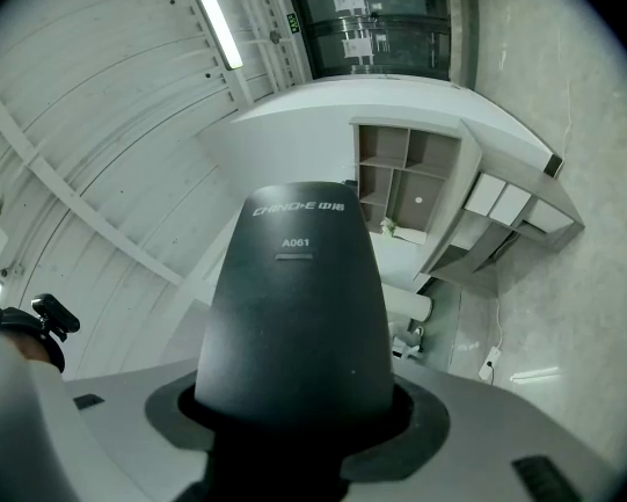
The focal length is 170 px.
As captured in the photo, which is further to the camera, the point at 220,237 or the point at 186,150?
the point at 220,237

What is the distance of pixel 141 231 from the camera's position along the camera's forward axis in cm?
115.9

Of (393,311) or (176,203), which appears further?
(393,311)

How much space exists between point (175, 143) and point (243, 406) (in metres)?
2.063

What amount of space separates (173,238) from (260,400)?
1.995 meters

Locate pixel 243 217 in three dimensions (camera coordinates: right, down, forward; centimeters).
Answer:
(-4.8, -2.4, 11.7)

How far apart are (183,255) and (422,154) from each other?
2.270 metres

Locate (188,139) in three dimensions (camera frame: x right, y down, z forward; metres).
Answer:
(-1.209, -1.147, 1.361)

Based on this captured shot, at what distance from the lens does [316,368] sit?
0.069 metres

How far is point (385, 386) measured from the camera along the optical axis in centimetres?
6.7

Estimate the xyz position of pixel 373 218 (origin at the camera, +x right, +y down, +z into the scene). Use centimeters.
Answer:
(53.4, -29.1, 152.9)

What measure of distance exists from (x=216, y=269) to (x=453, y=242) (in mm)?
2574

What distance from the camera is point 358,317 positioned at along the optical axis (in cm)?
8.4

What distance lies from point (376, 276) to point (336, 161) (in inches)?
52.97

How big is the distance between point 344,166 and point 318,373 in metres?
1.392

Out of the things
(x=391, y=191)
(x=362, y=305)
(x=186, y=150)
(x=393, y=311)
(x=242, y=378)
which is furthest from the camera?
(x=393, y=311)

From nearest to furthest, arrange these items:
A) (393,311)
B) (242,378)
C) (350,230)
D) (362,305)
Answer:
(242,378)
(362,305)
(350,230)
(393,311)

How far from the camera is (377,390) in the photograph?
0.066 m

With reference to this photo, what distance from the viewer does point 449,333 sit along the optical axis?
1.136 m

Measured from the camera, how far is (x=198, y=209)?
5.553 feet

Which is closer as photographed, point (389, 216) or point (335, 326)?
point (335, 326)

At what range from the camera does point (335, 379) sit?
6.7 centimetres

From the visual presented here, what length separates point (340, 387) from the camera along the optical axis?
0.065m
